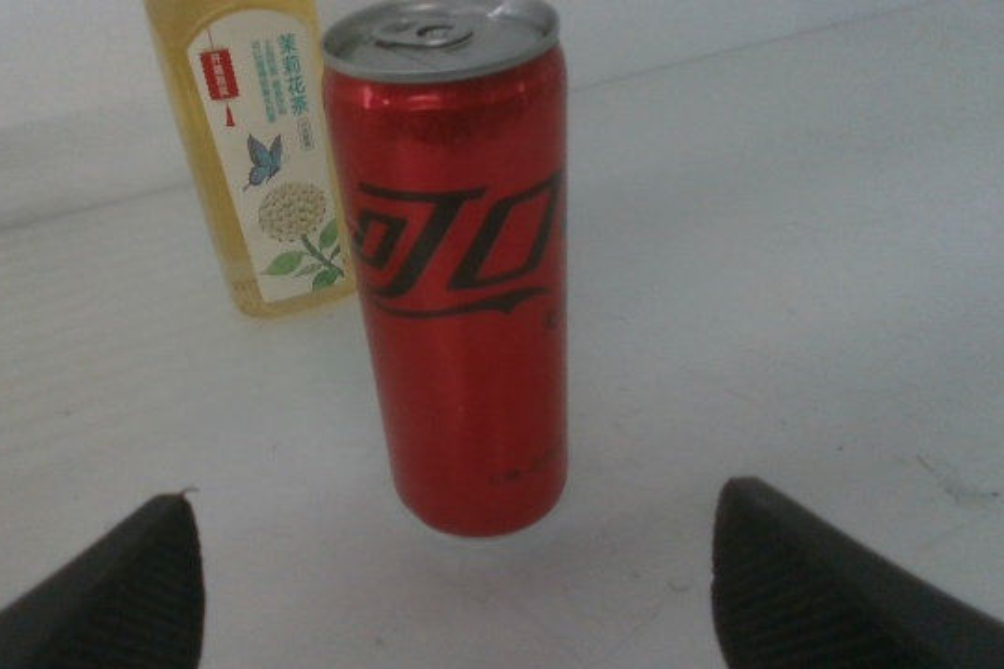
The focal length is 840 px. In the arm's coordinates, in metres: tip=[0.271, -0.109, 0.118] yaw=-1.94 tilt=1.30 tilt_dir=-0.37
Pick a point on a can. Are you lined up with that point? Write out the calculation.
Can: pixel (463, 262)
Where the gripper would land if it went straight down: below the picture
Error right in the picture ≈ 0.006 m
Error up in the picture ≈ 0.088 m
Picture right, in the arm's axes = (cos(yaw), sin(yaw)) = (cos(-1.94), sin(-1.94)) = (-0.361, -0.933)
Picture up, in the arm's axes = (-sin(yaw), cos(yaw)) = (0.933, -0.361)
Move = error right × picture right + error up × picture up = 0.006 × (-0.361, -0.933) + 0.088 × (0.933, -0.361) = (0.080, -0.037) m
New position = tip + move = (0.271, -0.109) + (0.080, -0.037) = (0.351, -0.146) m
Distance to move = √(0.080² + (-0.037)²) = 0.088 m
Lined up (within 0.02 m)? 0.088 ≥ 0.02, so no
